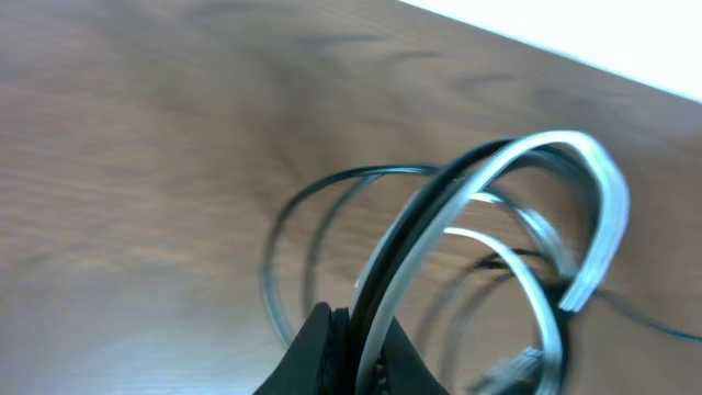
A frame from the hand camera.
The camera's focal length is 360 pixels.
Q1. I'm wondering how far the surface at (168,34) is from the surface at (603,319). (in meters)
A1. A straight line from the surface at (603,319) to the surface at (168,34) would be 0.608 meters long.

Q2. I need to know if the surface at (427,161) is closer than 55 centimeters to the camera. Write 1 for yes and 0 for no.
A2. 1

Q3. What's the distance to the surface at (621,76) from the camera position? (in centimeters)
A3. The depth of the surface at (621,76) is 59.7 centimeters.

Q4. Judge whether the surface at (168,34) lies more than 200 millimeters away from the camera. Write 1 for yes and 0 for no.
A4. 1

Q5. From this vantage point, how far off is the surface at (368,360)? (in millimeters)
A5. The camera is separated from the surface at (368,360) by 75 millimeters.

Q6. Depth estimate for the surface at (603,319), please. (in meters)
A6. From the viewpoint of this photo, the surface at (603,319) is 0.461 meters away.

